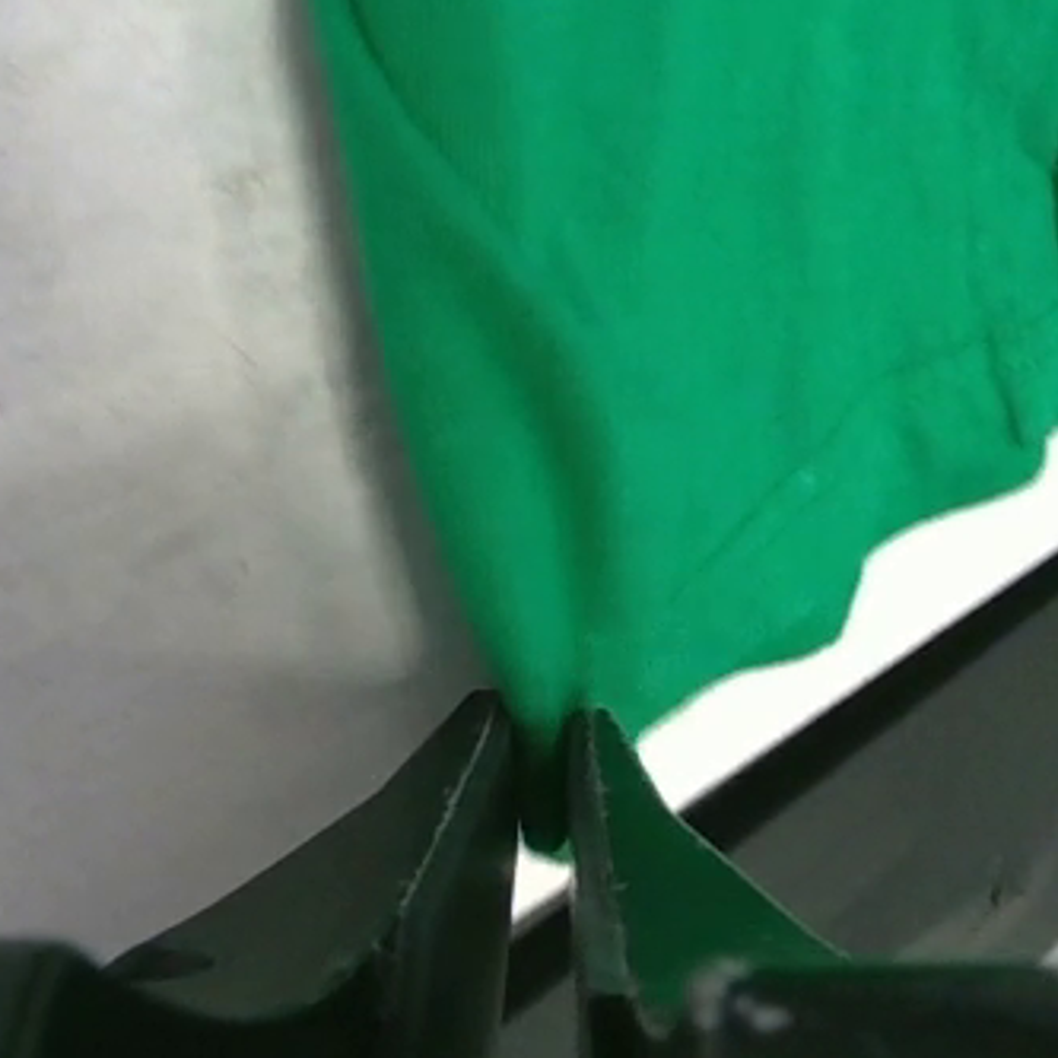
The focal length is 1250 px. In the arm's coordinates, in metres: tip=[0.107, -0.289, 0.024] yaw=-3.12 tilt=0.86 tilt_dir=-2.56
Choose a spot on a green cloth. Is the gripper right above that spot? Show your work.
Green cloth: pixel (710, 93)
Spot straight below the gripper: (539, 729)
Error right in the picture ≈ 0.029 m
Error up in the picture ≈ 0.069 m
Picture right, in the arm's axes = (cos(yaw), sin(yaw)) = (cos(-3.12), sin(-3.12)) = (-1.000, -0.022)
Picture up, in the arm's axes = (-sin(yaw), cos(yaw)) = (0.022, -1.000)
Move = error right × picture right + error up × picture up = 0.029 × (-1.000, -0.022) + 0.069 × (0.022, -1.000) = (-0.027, -0.070) m
Goal = tip + move = (0.107, -0.289) + (-0.027, -0.070) = (0.080, -0.359) m
Length of the move = √((-0.027)² + (-0.070)²) = 0.075 m
Lined up (within 0.02 m)? 0.075 ≥ 0.02, so no
